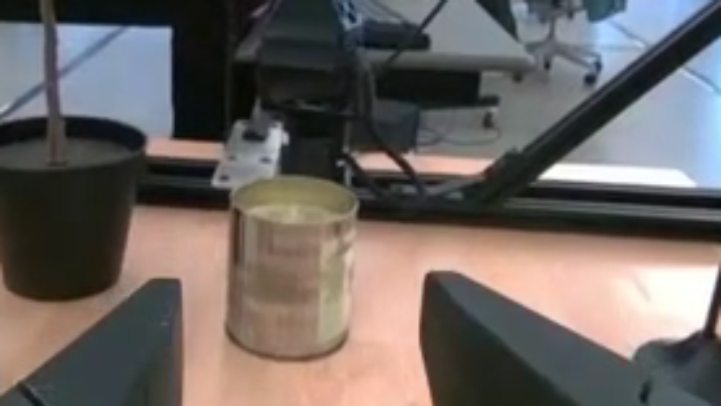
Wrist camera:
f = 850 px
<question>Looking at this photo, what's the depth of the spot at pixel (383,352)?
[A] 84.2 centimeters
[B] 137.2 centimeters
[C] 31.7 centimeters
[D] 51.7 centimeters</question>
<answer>D</answer>
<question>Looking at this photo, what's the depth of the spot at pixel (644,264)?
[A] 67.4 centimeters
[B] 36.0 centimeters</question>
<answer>A</answer>
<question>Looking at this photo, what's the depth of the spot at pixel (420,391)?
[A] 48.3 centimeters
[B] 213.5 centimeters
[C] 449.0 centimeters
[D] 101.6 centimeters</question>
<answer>A</answer>
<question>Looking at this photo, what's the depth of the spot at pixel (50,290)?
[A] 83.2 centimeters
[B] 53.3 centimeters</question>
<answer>B</answer>
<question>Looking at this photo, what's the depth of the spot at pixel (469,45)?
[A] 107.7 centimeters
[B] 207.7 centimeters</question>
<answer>A</answer>
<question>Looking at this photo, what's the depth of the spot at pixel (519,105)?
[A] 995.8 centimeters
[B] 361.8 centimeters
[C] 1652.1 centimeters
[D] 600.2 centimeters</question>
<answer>B</answer>
